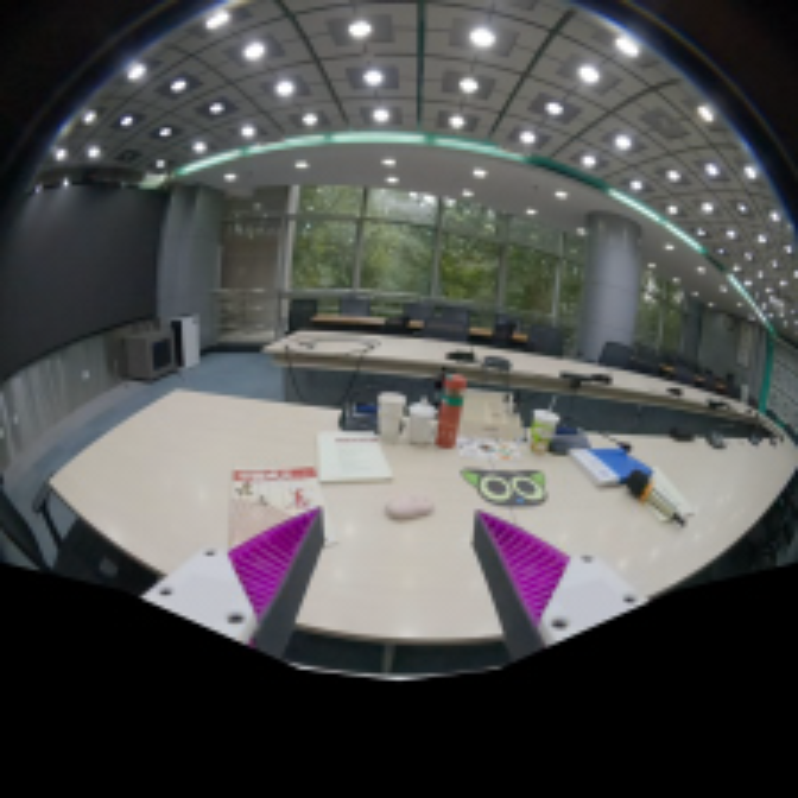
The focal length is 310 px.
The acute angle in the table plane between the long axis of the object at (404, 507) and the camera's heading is 78 degrees.
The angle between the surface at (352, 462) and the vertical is 88 degrees.
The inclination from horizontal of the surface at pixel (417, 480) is 0 degrees.
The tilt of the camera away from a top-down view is 70 degrees.
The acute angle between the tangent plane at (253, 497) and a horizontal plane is 2 degrees.
